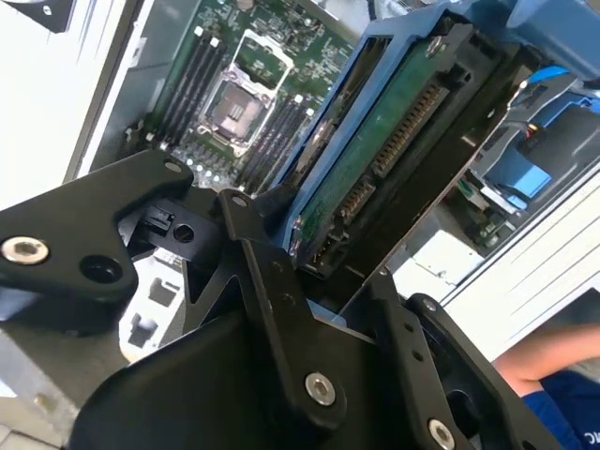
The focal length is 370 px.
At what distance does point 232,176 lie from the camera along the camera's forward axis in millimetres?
513

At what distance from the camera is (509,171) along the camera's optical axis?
0.370 metres

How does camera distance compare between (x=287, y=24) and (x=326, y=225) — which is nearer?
(x=326, y=225)

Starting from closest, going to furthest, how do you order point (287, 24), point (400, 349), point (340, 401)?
point (340, 401)
point (400, 349)
point (287, 24)

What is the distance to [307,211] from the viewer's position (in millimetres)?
126

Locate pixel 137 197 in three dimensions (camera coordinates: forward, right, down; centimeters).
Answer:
(8.5, -3.8, -0.7)

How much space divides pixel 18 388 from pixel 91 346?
0.042 ft

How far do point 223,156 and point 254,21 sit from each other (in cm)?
16.9

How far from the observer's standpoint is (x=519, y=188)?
35.5 centimetres

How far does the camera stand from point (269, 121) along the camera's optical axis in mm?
474

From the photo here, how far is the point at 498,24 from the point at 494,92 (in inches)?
0.60

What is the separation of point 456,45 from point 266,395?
0.086 meters

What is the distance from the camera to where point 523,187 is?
35.4 cm

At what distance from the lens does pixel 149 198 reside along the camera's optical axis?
0.088 meters

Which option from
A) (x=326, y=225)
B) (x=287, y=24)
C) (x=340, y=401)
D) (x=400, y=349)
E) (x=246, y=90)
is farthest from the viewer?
(x=246, y=90)

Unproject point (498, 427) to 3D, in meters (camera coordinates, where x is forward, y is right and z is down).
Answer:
(0.083, 0.045, 0.045)

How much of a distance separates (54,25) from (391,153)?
0.538m

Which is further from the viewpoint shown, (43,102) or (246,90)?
(43,102)

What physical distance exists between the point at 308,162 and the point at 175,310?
1.924 ft

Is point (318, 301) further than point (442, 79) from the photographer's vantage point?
Yes

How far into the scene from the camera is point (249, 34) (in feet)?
1.311

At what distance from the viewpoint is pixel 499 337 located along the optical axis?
653mm

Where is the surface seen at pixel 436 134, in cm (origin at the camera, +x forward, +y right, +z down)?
(9.1, 3.4, -2.3)
